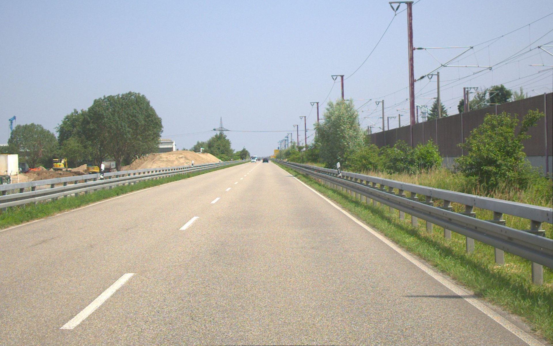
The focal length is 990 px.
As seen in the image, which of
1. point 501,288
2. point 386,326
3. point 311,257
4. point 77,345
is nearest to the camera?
point 77,345

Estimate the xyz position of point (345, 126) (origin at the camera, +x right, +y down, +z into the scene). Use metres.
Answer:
(5.43, -3.25, 75.52)

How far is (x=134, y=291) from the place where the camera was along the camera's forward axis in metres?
11.2

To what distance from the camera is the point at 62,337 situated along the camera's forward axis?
8381 mm

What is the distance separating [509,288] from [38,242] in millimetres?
9926

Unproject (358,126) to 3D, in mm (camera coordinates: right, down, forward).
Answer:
(6401, -3244, 75627)

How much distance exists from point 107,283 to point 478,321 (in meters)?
4.73

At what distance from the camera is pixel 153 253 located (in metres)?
15.5

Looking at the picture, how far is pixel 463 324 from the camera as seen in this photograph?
358 inches

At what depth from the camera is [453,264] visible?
43.9 feet

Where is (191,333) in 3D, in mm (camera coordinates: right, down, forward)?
(-731, 1420, 8626)

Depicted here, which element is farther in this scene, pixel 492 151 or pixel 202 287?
pixel 492 151

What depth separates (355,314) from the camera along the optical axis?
31.8 ft

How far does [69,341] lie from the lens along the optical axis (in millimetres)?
8158

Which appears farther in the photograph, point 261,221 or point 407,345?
point 261,221

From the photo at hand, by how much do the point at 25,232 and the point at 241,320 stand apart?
12457 millimetres

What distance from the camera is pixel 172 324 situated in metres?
9.09

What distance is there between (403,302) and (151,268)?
14.1 feet

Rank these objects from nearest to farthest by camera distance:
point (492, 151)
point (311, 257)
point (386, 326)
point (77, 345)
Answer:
point (77, 345) → point (386, 326) → point (311, 257) → point (492, 151)

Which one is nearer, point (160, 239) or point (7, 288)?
point (7, 288)

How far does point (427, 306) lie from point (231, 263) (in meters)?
4.58

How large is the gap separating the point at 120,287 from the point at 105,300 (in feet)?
3.63

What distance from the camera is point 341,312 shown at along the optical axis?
9827 millimetres
